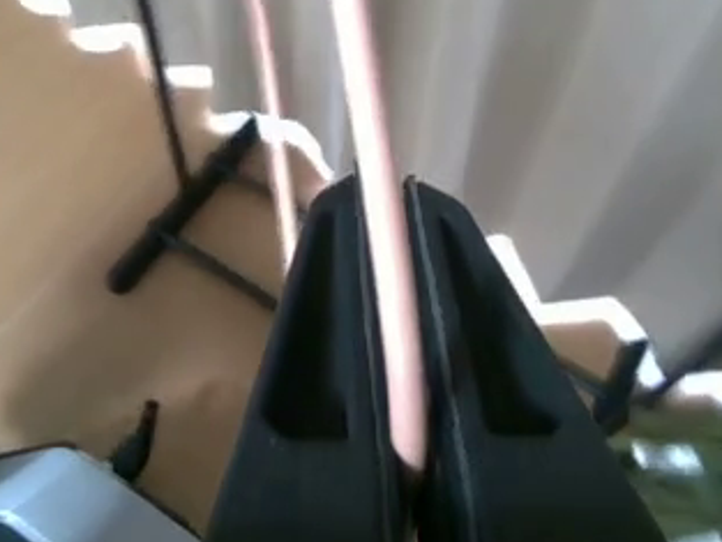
What is the direct line distance between the surface at 425,54 and the surface at 201,47? Give it in centimetres. Answer in a sentence.
The distance from the surface at 425,54 to the surface at 201,47 is 38.1 cm.
Can you see whether the surface at 88,326 or the surface at 425,54 is farther from the camera? Answer in a sentence.
From the camera's viewpoint, the farther of the surface at 88,326 and the surface at 425,54 is the surface at 88,326.
what is distance between the surface at 570,250 and the surface at 88,326
Give it in centimetres. Answer in a sentence.
Measured in 3D, the distance from the surface at 570,250 to the surface at 88,326 is 73.7 cm.
What's the camera depth reading for the surface at 81,483? Give it in centimetres. Answer in a sentence.
The camera sees the surface at 81,483 at a depth of 79.2 cm.
Compute the depth of the surface at 570,250 in camera coordinates. Give it in centimetres. Answer in a sentence.
From the look of it, the surface at 570,250 is 103.5 cm from the camera.
If I drew a straight line from the surface at 81,483 to the surface at 35,340, how long would it be? Give it in centimetres. Answer in a sentence.
From the surface at 81,483 to the surface at 35,340 it is 43.6 cm.
